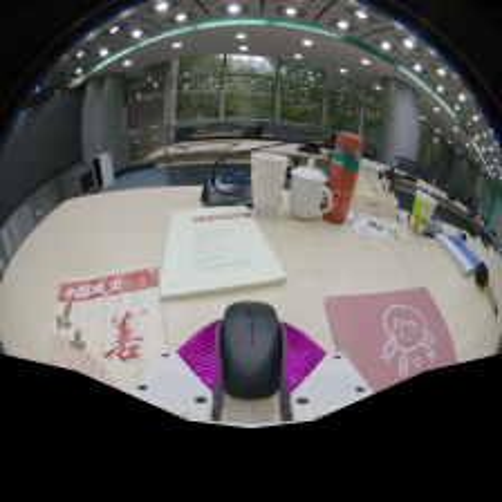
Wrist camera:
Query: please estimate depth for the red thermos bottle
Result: The camera is 0.363 m from the red thermos bottle.
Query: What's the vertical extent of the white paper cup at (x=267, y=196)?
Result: I'd say 0.084 m.
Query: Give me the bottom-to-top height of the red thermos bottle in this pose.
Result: It stands 0.212 m high.
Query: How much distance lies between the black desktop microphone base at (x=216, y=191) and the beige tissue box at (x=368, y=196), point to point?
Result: Roughly 0.465 m.
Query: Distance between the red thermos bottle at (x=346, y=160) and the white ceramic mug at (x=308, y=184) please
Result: About 0.110 m, straight-line.
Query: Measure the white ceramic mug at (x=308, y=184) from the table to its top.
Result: It's 0.112 m tall.
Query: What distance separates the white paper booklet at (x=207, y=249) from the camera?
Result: Maybe 0.329 m.
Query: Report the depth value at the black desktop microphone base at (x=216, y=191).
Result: Looks like 0.500 m.
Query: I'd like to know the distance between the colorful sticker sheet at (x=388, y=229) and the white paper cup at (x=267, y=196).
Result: It comes to 0.366 m.
